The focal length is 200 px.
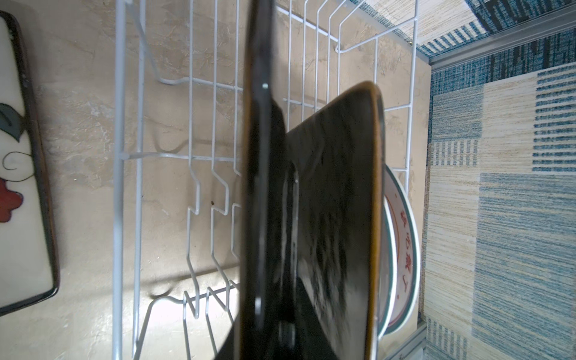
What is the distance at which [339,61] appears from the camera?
363mm

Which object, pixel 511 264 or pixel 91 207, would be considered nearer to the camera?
pixel 91 207

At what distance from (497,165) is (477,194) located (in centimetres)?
7.8

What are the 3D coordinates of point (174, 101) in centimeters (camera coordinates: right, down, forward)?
(-11.5, -7.7, 22.7)

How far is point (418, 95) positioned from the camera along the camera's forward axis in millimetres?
530

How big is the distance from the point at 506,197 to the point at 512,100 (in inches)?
8.42

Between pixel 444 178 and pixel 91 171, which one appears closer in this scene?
pixel 91 171

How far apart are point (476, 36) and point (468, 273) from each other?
1.864ft

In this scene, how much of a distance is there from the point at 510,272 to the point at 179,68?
30.67 inches

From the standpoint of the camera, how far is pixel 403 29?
1.578ft

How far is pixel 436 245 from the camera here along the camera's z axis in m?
0.598

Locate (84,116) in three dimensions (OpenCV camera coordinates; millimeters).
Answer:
(-180, -50, 189)

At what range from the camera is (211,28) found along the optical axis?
0.245m

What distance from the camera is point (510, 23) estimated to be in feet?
1.492

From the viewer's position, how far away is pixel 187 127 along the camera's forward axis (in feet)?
0.773

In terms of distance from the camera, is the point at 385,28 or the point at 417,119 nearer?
the point at 385,28

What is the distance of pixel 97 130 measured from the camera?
0.194 m
